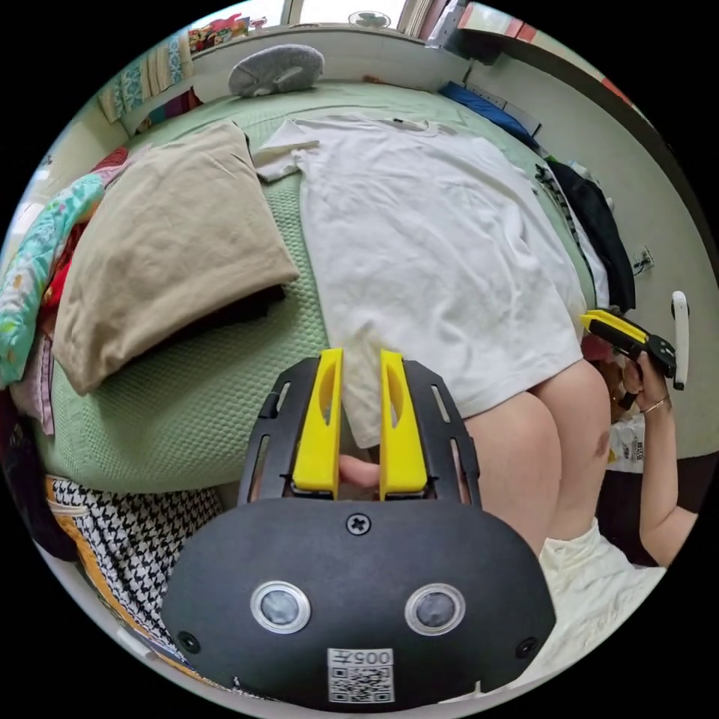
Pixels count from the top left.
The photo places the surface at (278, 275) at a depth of 173 mm.
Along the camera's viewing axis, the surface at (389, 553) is 41 mm out.
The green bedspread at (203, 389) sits 175 mm from the camera.
